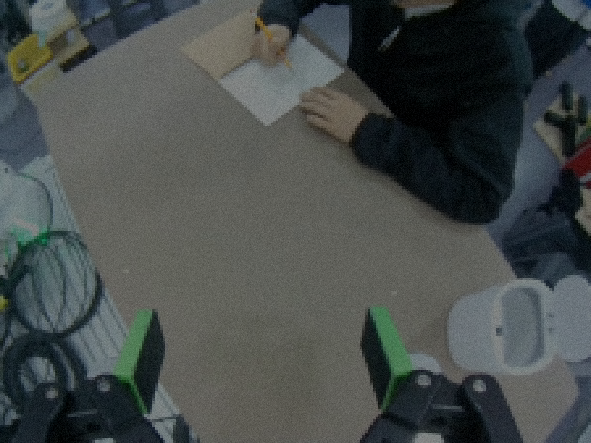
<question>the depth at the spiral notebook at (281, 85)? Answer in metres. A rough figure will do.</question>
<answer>0.65 m</answer>
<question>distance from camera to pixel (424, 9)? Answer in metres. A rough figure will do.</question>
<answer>0.50 m</answer>
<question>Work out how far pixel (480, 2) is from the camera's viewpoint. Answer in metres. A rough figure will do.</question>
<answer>0.44 m</answer>
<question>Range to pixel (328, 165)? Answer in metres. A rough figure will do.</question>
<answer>0.61 m</answer>
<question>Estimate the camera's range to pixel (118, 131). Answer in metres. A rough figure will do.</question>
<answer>0.60 m</answer>
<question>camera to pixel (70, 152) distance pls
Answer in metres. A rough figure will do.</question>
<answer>0.58 m</answer>
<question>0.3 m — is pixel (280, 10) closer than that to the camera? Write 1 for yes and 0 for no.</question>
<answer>0</answer>
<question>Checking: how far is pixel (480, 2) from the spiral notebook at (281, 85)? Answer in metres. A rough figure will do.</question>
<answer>0.39 m</answer>
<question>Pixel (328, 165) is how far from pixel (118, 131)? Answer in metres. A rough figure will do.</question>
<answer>0.39 m</answer>
